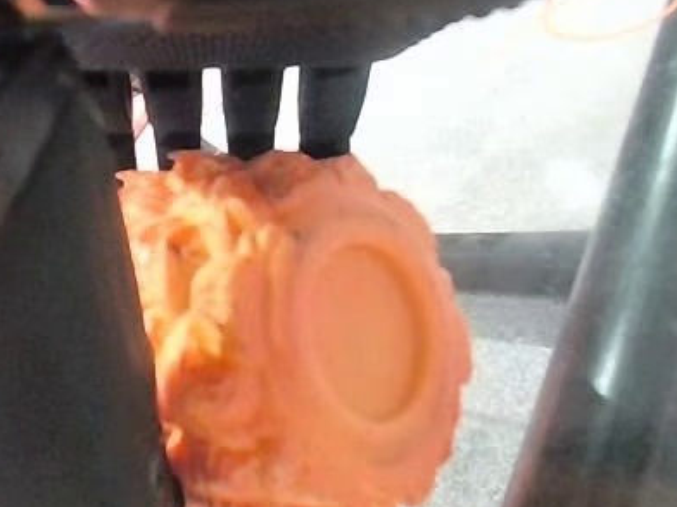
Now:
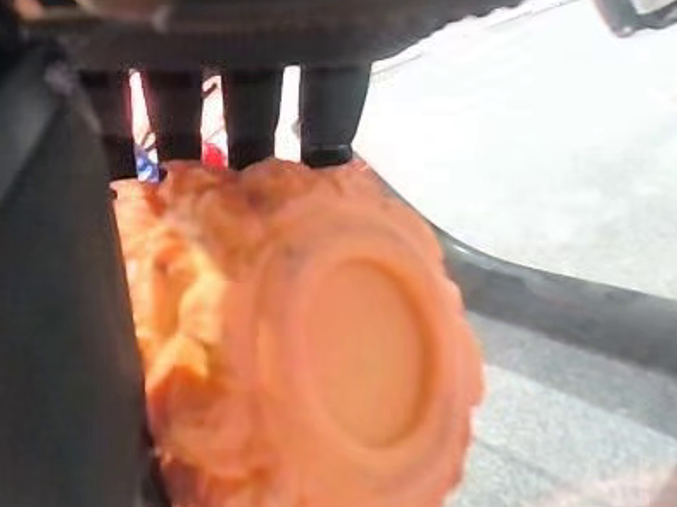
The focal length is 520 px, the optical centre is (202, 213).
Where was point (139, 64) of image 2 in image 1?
on the gripper
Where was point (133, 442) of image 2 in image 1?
on the gripper
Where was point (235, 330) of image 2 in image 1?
moved
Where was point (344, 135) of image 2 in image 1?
on the gripper
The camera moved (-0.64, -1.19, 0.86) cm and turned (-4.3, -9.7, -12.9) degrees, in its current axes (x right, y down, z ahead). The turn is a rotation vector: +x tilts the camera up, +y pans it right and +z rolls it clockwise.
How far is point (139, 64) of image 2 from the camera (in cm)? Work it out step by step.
Same point in image 1: it moves with the camera, so can't triangulate
Depth ≈ 6.8 cm
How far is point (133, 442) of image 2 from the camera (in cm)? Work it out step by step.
Same point in image 1: it moves with the camera, so can't triangulate
Depth ≈ 7.1 cm
